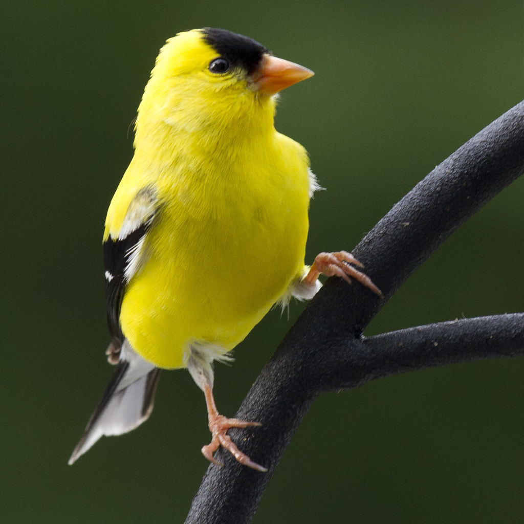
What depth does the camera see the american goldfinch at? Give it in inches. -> 8.7 inches
